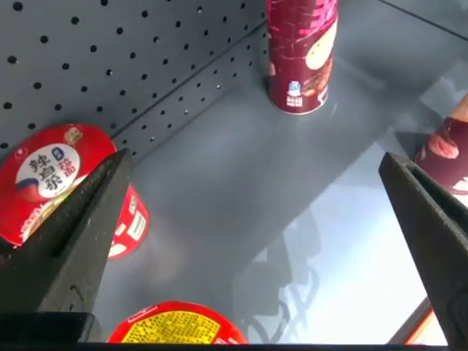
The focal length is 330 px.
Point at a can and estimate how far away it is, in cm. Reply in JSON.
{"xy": [301, 19], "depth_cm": 25.3}
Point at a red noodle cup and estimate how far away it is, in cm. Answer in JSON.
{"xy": [175, 322], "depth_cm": 17.8}
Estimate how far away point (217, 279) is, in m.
0.289
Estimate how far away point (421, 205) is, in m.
0.098
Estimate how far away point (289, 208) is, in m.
0.311
